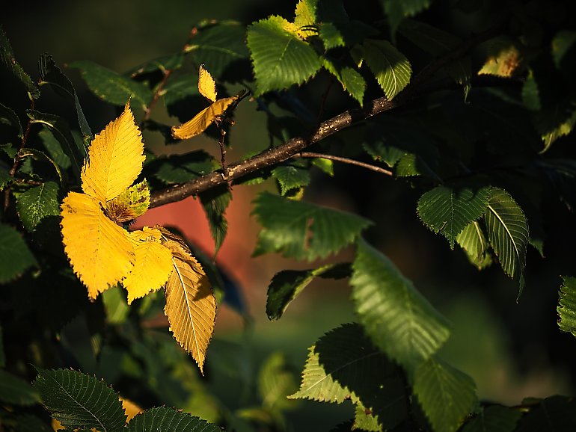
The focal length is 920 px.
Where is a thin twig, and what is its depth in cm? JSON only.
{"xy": [344, 161], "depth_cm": 51.7}
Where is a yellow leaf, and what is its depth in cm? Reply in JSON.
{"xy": [188, 300], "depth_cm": 48.3}
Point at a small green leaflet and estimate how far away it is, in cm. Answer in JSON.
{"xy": [395, 309], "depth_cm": 41.1}
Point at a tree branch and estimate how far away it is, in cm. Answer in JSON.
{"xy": [320, 131], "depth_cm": 50.5}
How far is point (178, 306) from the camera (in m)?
0.481
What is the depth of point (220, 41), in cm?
62.9
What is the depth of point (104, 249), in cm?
44.1
